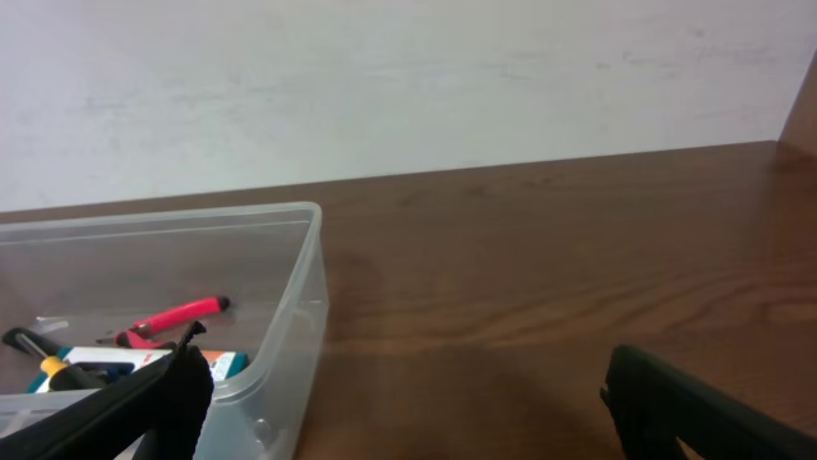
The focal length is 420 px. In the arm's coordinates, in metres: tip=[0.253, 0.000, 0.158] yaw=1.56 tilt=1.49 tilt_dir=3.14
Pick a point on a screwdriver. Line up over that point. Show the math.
Screwdriver: at (69, 377)
Spot straight below the gripper: below the picture
Offset right in the picture ≈ -0.226 m
Offset up in the picture ≈ 0.114 m
Picture right, in the arm's axes = (cos(yaw), sin(yaw)) = (cos(1.56), sin(1.56)) = (0.011, 1.000)
Picture up, in the arm's axes = (-sin(yaw), cos(yaw)) = (-1.000, 0.011)
Move = offset right × picture right + offset up × picture up = -0.226 × (0.011, 1.000) + 0.114 × (-1.000, 0.011) = (-0.116, -0.225) m
New position = tip + move = (0.253, 0.000) + (-0.116, -0.225) = (0.137, -0.225) m
Length of the move = √((-0.116)² + (-0.225)²) = 0.253 m
Lined up before the move (within 0.02 m)? 0.253 ≥ 0.02, so no
